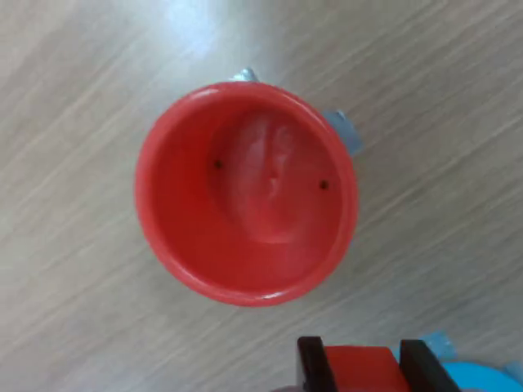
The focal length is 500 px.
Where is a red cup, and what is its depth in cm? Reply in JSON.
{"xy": [246, 191], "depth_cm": 27.7}
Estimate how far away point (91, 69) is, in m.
0.286
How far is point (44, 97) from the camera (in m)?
0.296
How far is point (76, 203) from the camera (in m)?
0.308
